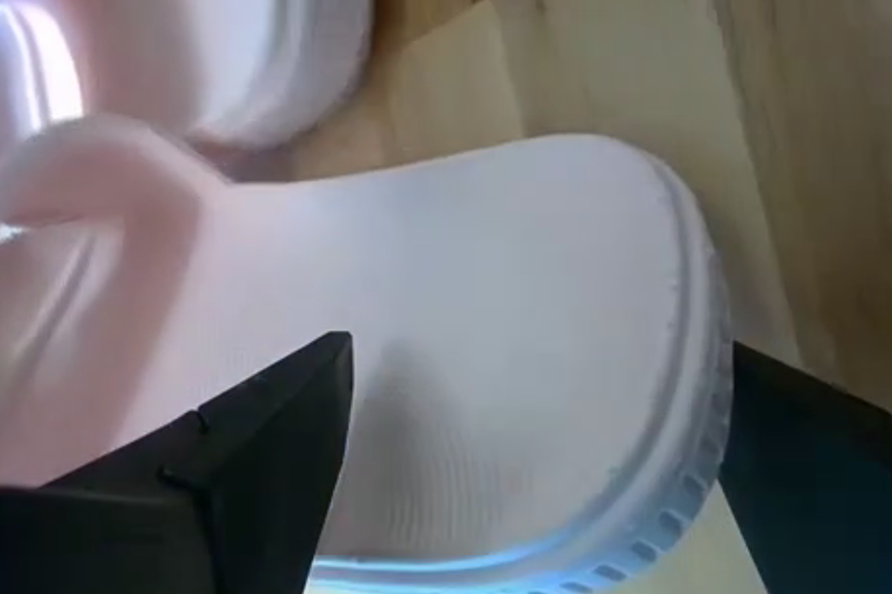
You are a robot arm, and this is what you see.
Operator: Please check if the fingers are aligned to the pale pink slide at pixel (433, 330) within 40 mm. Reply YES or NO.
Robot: YES
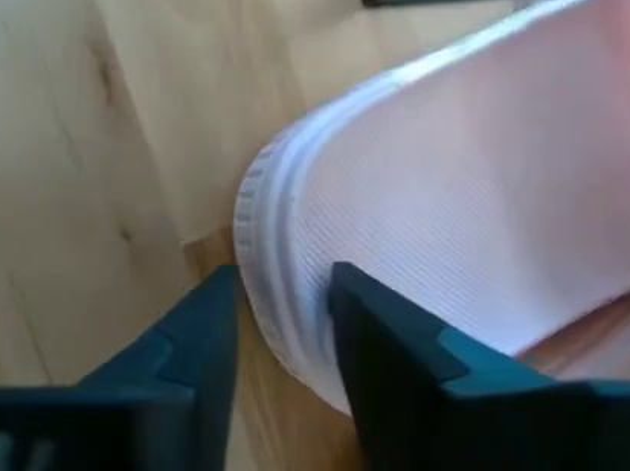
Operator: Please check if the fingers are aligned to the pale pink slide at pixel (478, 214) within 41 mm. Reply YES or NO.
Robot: NO
